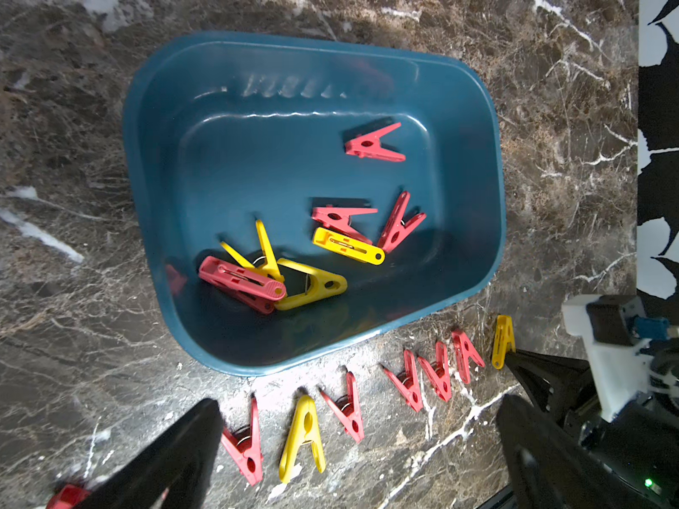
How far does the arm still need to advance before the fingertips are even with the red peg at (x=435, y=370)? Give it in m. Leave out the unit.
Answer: 0.146
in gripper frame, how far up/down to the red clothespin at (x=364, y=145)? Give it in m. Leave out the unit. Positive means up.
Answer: 0.050
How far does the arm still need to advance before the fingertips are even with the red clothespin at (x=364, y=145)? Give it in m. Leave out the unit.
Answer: 0.190
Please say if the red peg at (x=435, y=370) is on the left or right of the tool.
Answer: right
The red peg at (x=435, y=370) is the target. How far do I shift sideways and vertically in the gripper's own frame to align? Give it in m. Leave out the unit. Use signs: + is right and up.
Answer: (0.081, -0.150)
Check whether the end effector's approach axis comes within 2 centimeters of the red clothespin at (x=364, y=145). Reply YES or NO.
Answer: NO
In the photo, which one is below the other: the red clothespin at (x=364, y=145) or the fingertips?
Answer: the fingertips
